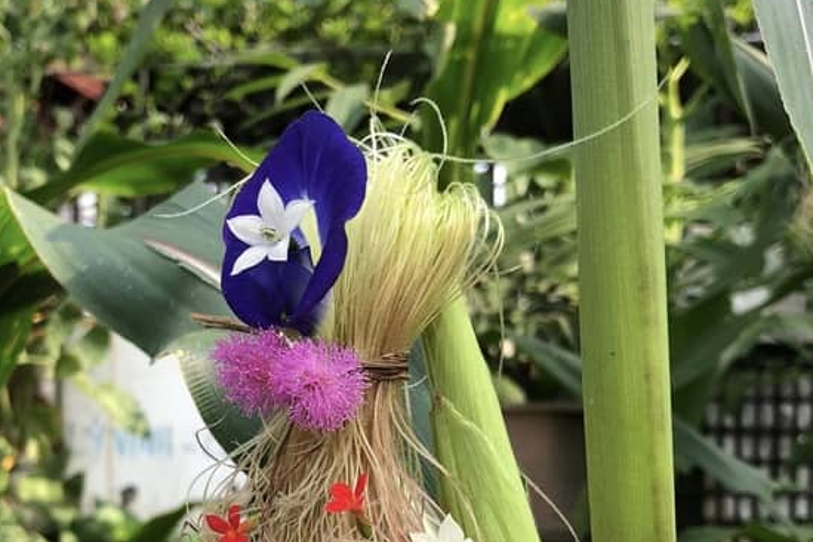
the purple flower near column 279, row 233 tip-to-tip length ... 44 mm
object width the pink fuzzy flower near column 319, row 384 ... 19 mm
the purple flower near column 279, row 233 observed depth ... 313 mm
